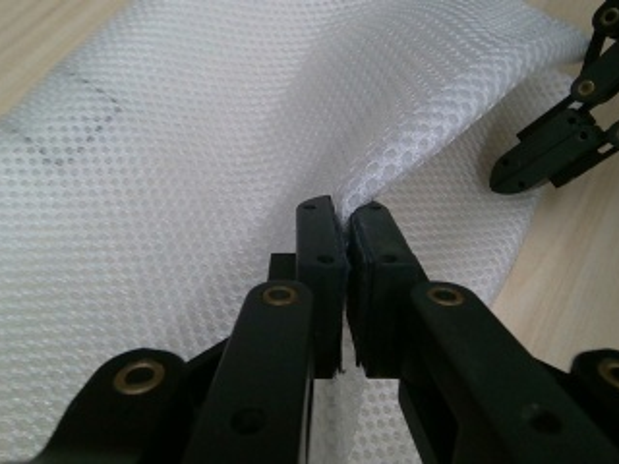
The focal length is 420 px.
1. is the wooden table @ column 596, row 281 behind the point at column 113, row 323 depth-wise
Yes
